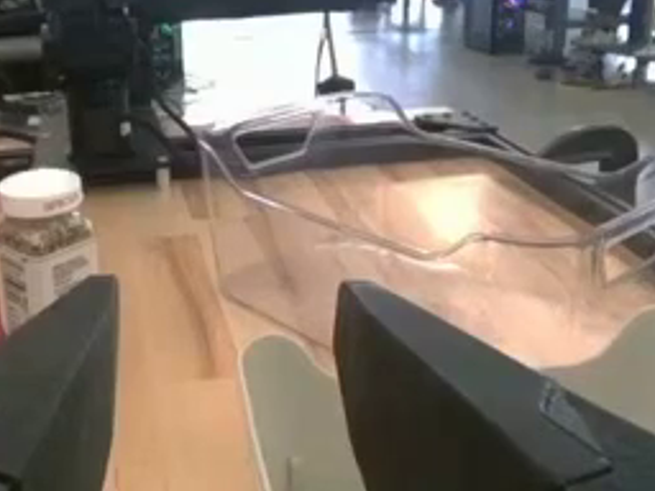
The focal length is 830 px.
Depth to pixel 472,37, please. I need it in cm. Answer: Roughly 534.2 cm from the viewpoint.
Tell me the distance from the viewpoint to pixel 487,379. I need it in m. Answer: About 0.080 m from the camera.
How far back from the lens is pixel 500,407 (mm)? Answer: That's 75 mm.
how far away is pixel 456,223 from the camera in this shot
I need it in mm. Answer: Approximately 666 mm.
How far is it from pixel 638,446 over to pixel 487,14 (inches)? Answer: Just about 212.9 in.
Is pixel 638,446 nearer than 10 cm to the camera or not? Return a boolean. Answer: True
